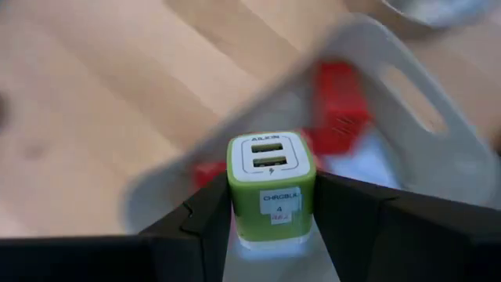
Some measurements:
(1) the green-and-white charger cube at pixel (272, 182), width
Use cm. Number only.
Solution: 3
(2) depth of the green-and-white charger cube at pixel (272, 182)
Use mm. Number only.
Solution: 88
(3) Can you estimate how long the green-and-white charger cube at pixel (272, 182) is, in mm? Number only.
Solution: 48
